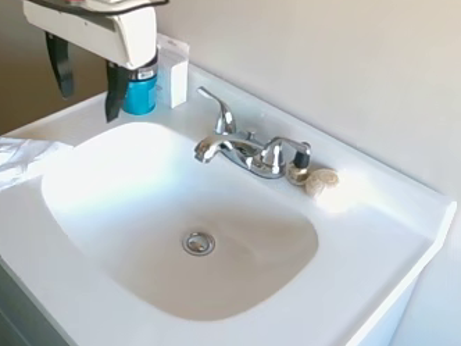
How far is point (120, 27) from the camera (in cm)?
59.2
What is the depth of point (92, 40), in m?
0.64
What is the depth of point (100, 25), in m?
0.62
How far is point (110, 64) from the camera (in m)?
0.65
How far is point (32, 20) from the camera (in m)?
0.70
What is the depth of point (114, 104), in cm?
68.9
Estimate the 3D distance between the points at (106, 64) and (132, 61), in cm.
5.5
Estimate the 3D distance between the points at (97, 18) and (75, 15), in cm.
3.6
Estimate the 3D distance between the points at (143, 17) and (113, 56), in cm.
6.1
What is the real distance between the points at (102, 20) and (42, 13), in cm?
10.8
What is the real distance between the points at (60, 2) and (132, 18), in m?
0.12
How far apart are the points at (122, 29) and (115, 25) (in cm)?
1.7
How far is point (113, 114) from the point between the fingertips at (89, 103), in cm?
4.9
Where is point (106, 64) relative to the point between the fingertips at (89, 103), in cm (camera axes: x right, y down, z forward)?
3.2, -4.4, -7.6
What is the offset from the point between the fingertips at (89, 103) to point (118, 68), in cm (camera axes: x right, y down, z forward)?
4.7, -3.9, -7.6
